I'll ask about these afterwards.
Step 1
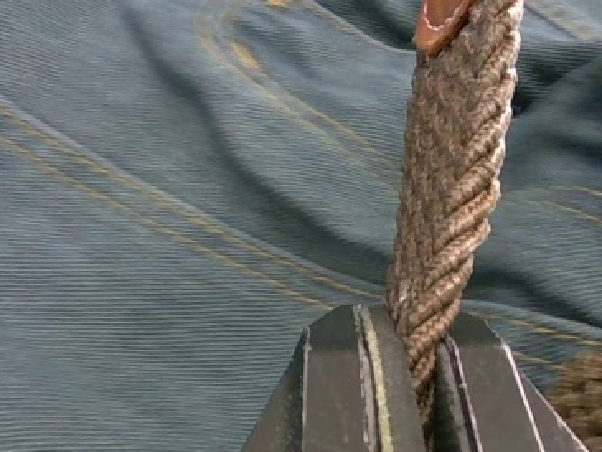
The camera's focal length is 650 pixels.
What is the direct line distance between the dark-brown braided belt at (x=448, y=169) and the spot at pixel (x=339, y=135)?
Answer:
8.5 centimetres
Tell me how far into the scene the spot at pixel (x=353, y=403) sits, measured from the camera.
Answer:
6.4 centimetres
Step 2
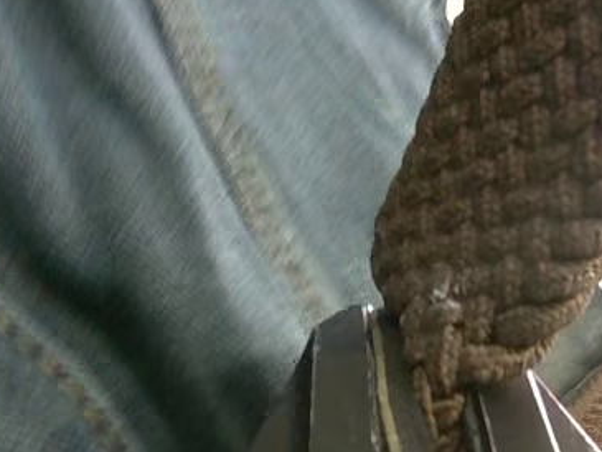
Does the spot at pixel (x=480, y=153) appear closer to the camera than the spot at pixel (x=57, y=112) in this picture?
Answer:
Yes
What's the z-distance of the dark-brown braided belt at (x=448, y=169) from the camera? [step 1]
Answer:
7.8 centimetres
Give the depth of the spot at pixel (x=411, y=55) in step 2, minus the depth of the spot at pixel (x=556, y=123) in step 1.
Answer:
4.2 centimetres
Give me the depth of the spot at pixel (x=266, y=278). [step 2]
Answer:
11.3 centimetres
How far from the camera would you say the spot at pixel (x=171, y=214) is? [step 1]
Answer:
15.3 centimetres
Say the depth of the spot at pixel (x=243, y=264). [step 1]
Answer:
14.5 centimetres
